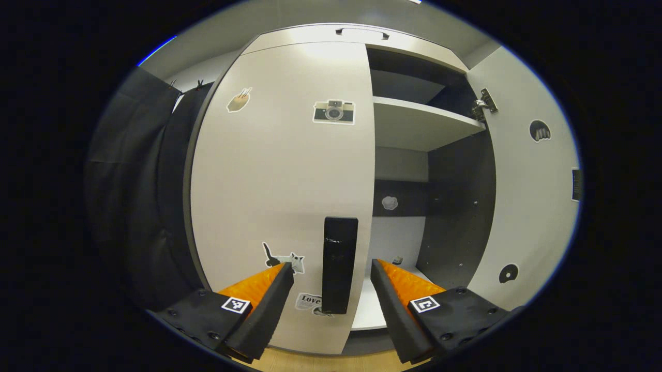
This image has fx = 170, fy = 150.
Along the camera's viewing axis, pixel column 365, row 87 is 18 centimeters out.
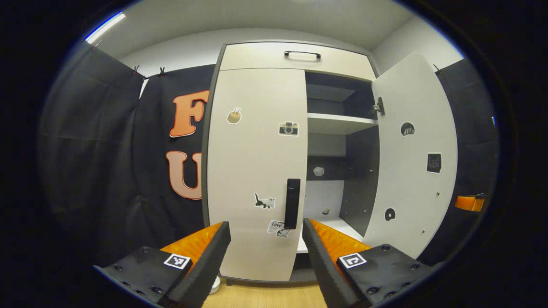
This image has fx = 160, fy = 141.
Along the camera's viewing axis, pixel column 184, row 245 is 9 centimeters out.
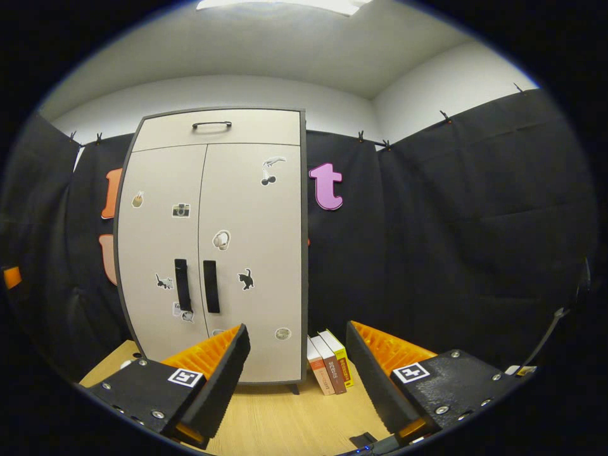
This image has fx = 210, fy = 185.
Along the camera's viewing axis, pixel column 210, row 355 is 10 centimeters out.
